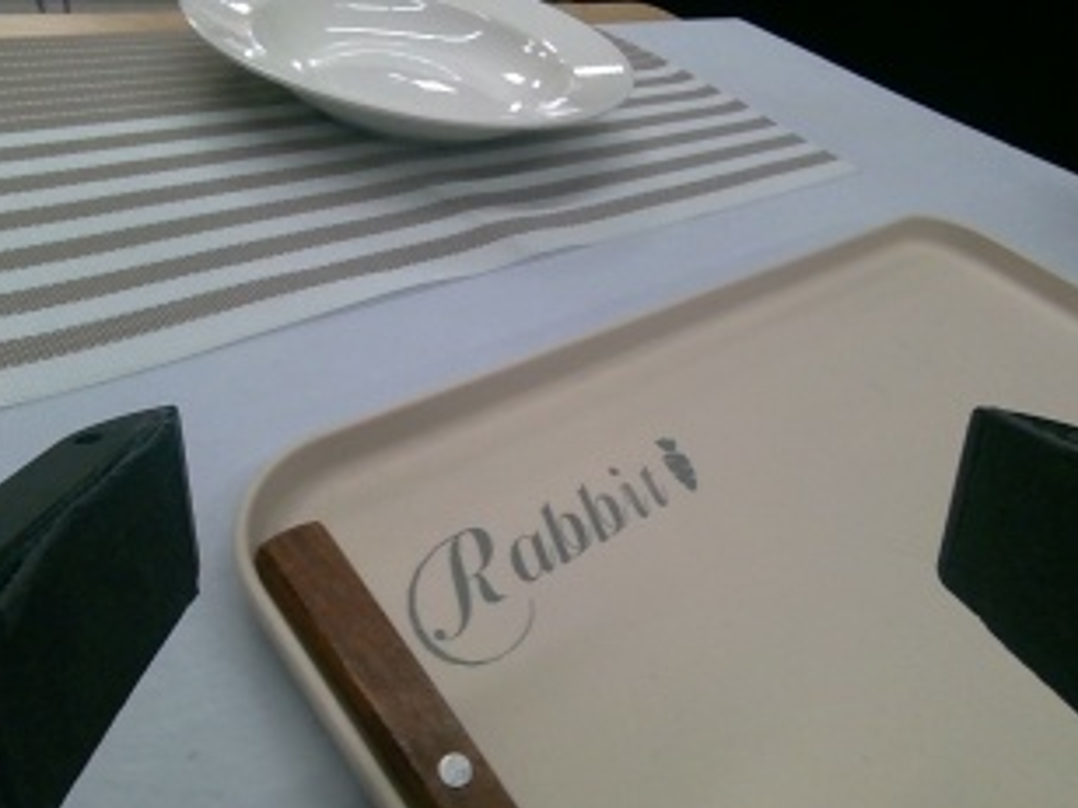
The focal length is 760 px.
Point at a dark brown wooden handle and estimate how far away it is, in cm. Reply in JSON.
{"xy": [390, 690], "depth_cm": 14.3}
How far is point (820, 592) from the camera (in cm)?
19.8
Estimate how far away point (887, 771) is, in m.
0.17
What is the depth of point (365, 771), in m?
0.13
